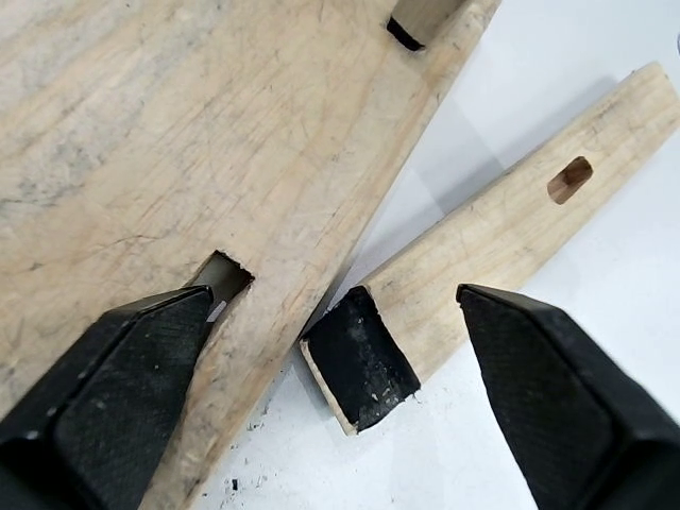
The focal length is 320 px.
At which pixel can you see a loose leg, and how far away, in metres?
(499, 244), 0.120 metres

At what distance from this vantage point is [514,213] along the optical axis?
122 mm

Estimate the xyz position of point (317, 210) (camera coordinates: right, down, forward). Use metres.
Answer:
(-0.007, -0.021, 0.108)

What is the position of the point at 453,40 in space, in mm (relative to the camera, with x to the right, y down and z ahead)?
(47, -95, 131)

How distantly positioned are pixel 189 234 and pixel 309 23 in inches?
3.59

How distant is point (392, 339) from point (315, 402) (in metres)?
0.033

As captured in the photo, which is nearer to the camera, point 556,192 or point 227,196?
point 227,196

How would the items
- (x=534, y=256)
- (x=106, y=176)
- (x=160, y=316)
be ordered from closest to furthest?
1. (x=160, y=316)
2. (x=106, y=176)
3. (x=534, y=256)

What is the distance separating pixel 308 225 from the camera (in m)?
0.106

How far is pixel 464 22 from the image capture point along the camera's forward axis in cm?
13.3

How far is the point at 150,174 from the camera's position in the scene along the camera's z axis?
99 mm

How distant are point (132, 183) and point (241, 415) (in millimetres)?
76

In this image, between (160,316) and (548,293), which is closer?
(160,316)

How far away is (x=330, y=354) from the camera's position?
102mm

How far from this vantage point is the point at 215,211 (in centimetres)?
10.2

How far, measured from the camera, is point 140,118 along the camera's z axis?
101 millimetres

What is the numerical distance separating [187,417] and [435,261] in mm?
90

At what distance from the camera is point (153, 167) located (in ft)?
0.328
